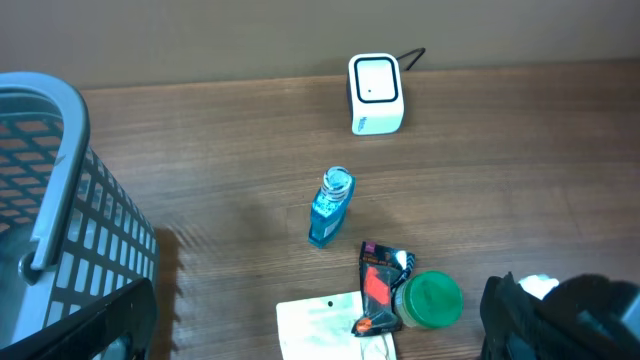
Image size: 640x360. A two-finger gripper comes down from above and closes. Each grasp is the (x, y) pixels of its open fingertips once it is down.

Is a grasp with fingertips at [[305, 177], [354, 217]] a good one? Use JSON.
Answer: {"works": true}

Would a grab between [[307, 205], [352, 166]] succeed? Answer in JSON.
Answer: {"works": true}

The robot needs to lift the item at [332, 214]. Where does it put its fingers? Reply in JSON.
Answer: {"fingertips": [[312, 175], [348, 215]]}

